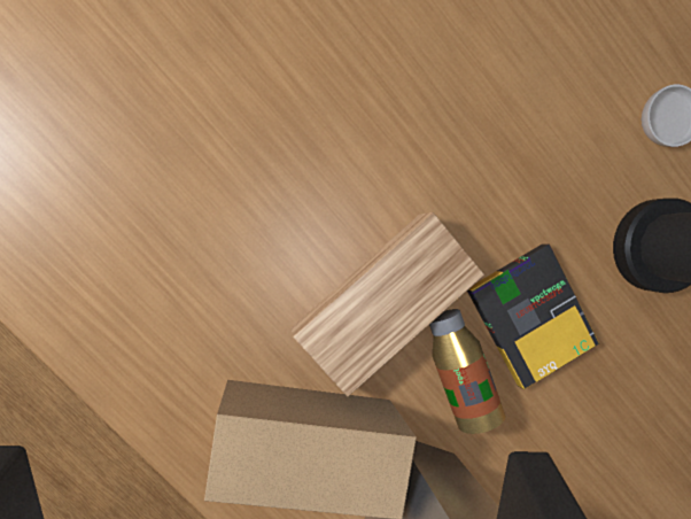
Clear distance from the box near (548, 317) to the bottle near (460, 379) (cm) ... 1.9
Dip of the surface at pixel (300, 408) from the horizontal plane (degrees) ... 90
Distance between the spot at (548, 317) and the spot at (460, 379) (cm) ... 10.9
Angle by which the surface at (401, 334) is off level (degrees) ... 0
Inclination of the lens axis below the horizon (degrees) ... 81
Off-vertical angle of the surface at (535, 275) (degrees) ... 90
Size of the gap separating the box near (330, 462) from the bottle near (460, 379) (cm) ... 4.8
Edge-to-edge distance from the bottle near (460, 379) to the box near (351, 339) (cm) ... 0.4
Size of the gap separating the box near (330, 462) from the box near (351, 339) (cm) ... 1.0
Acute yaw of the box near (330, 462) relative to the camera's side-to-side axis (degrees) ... 9
